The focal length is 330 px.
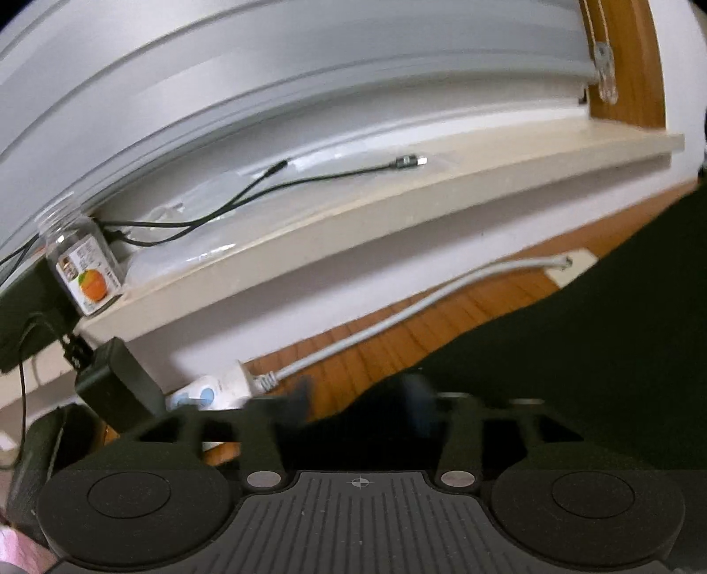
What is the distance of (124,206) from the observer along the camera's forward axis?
0.250 m

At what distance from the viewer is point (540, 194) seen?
29.7 cm

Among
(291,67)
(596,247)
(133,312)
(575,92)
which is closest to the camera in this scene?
(133,312)

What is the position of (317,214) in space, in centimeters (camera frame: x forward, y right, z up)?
(20.7, -2.9, 5.6)

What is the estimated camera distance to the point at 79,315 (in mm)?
177

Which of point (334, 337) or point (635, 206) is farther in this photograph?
point (635, 206)

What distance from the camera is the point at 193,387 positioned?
0.228 m

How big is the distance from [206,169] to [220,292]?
0.467 ft

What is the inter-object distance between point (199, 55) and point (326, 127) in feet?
0.465

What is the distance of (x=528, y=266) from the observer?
0.284m

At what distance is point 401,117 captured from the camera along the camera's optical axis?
0.988ft

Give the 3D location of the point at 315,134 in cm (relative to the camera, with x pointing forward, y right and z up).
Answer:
(28.5, -4.4, 15.8)

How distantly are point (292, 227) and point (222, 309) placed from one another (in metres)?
0.102

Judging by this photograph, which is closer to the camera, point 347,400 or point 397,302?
point 347,400

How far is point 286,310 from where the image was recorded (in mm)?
271

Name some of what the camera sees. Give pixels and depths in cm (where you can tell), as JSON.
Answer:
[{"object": "black garment", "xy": [575, 353]}, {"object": "windowsill", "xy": [398, 212], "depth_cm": 21.4}, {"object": "white power strip", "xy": [212, 393], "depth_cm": 21.8}, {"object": "black adapter", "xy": [115, 384], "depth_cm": 16.5}]

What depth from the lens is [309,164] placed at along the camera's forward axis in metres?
0.279
